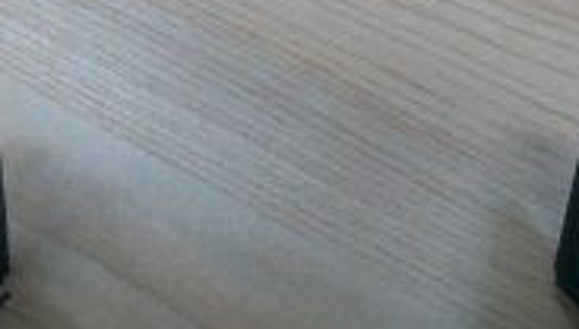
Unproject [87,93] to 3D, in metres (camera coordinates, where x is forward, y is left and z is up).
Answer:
(0.111, 0.034, 0.012)

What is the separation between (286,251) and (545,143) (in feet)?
0.151

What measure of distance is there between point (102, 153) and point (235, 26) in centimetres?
3.3

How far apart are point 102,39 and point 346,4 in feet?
0.143

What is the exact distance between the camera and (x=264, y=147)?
11.0cm

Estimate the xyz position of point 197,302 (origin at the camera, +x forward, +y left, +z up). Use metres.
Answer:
(0.099, 0.013, -0.020)

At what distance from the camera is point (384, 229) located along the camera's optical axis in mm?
106

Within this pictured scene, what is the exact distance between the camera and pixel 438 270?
104 mm

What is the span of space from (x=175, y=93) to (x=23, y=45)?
28 mm

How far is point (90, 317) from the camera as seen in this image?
96mm

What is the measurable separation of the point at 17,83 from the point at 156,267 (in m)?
0.040

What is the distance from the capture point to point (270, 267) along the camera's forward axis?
102mm

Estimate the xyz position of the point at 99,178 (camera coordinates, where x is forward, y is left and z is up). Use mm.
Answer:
(105, 30, -2)

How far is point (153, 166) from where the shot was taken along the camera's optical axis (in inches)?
4.22

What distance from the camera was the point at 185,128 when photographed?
0.110 metres

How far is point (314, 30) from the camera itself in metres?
0.121

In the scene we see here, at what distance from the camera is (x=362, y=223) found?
4.19 inches

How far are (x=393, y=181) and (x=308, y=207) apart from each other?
0.046ft
